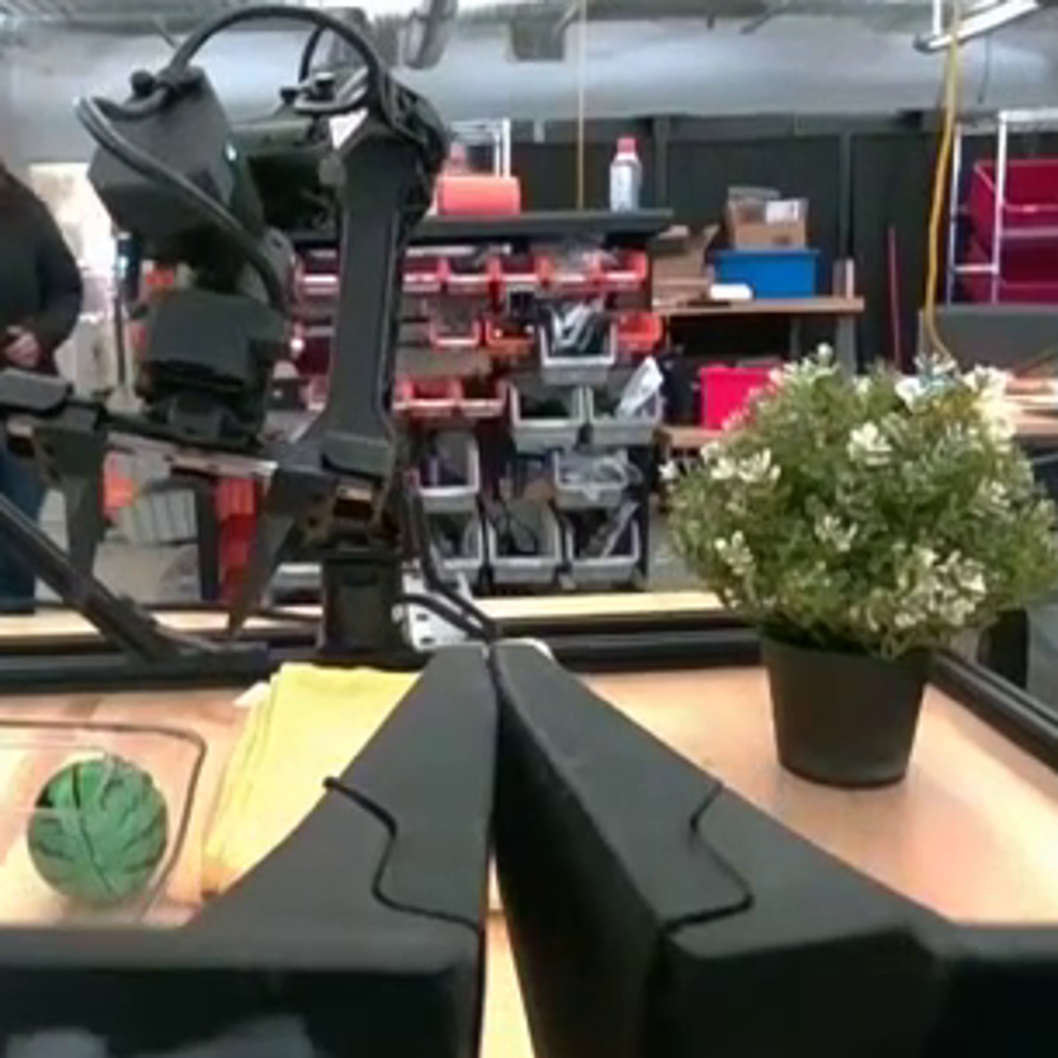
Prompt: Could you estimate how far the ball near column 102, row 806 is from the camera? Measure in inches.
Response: Its depth is about 18.7 inches.

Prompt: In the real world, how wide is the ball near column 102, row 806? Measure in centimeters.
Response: 5.7 centimeters or so.

